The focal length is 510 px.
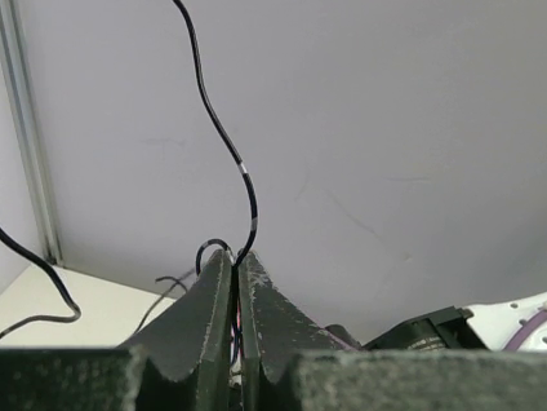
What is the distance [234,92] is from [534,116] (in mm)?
389

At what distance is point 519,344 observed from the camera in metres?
0.368

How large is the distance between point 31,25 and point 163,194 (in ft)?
1.092

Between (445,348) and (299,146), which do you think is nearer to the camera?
(445,348)

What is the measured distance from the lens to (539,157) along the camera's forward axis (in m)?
0.663

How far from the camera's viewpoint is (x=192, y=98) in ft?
2.438

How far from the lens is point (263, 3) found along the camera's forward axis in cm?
64.3

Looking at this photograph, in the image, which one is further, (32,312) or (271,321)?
(32,312)

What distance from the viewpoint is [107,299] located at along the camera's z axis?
89.0 centimetres

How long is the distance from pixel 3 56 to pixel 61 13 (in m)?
0.125

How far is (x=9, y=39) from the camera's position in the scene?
75.0cm

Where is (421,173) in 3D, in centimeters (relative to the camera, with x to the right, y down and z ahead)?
(20.4, -4.4, 71.7)

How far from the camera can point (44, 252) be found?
0.979m

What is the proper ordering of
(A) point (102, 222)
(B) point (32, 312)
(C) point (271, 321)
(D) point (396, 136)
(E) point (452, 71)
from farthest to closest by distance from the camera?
(A) point (102, 222) → (B) point (32, 312) → (D) point (396, 136) → (E) point (452, 71) → (C) point (271, 321)

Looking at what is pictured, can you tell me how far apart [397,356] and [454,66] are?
2.149 feet

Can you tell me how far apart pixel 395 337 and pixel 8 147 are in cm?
71.6

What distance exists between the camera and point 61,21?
72.9 centimetres

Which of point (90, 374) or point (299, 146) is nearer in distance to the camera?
point (90, 374)

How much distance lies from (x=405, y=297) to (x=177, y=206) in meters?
0.408

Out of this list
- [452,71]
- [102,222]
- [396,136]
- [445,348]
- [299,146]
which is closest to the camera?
[445,348]

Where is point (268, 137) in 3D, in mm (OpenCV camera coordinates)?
(-8, -100, 747)

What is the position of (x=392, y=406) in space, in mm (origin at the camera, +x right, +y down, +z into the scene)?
(7, 12, 32)

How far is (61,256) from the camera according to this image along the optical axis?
3.300ft
